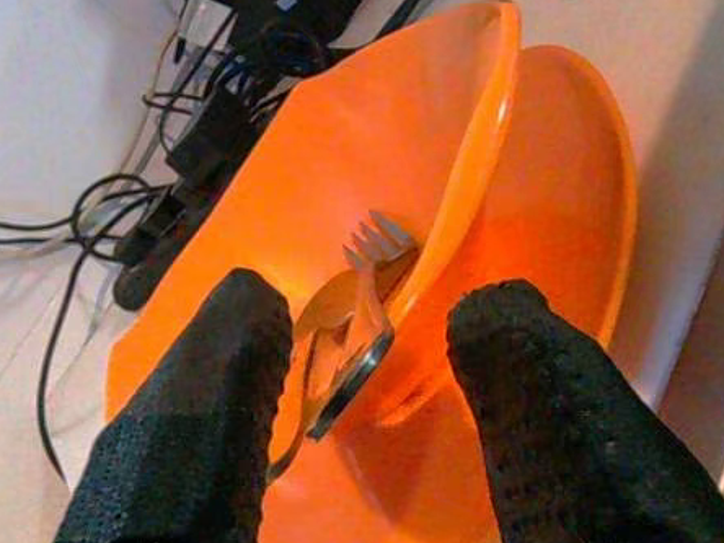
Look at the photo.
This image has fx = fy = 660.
depth of the surface at (x=214, y=328)

approximately 84 millimetres

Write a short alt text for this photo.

Two dark gripper fingers reach toward cutlery among glossy orange dishes.

How much farther from the viewer is the fork near (x=369, y=243) than the surface at (x=721, y=211)?

approximately 96 millimetres

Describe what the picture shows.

Two dark, textured gripper fingers hover over large orange dishes with a fork and other shiny cutlery, while black cables and plugs lie on a pale surface at the upper left.

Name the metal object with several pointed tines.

A fork

